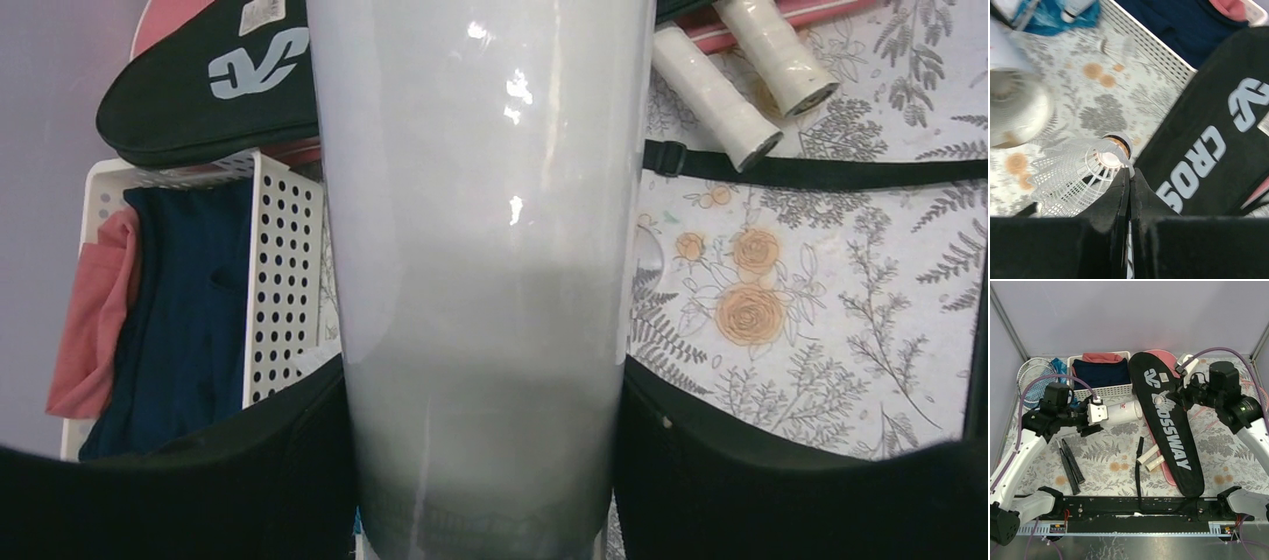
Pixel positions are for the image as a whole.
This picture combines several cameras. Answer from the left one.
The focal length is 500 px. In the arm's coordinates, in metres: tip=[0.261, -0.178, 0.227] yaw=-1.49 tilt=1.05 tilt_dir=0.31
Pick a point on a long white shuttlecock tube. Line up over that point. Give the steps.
Long white shuttlecock tube: pixel (483, 234)
Spot straight below the gripper: (488, 349)
Gap right in the picture: about 0.027 m
Gap up in the picture: about 0.017 m
Picture right, in the arm's axes = (cos(yaw), sin(yaw)) = (cos(-1.49), sin(-1.49)) = (0.081, -0.997)
Picture up, in the arm's axes = (-sin(yaw), cos(yaw)) = (0.997, 0.081)
Move = gap right * picture right + gap up * picture up = 0.027 * (0.081, -0.997) + 0.017 * (0.997, 0.081) = (0.019, -0.026) m
New position = tip + move = (0.261, -0.178) + (0.019, -0.026) = (0.280, -0.204) m
Distance to move = sqrt(0.019^2 + (-0.026)^2) = 0.032 m
Lined up before the move (within 0.02 m)? 0.032 >= 0.02, so no
